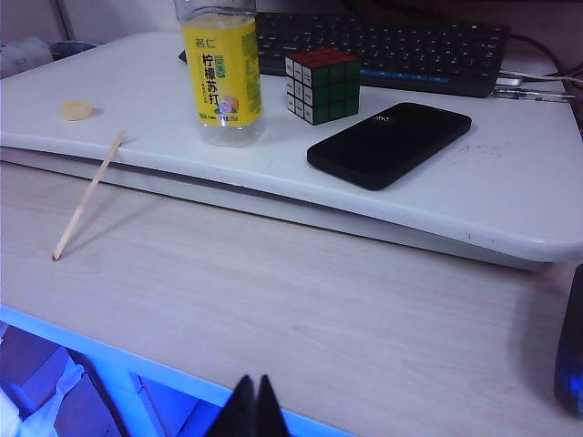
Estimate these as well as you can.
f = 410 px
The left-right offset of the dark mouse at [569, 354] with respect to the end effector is 15.2 centimeters to the right.
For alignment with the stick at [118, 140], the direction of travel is left.
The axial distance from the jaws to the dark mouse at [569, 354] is 9.1 centimeters.
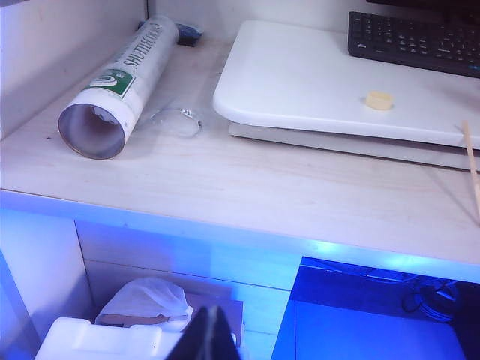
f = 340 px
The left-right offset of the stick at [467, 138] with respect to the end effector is 27.6 centimeters to the right.
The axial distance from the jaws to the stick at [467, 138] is 32.8 centimeters.
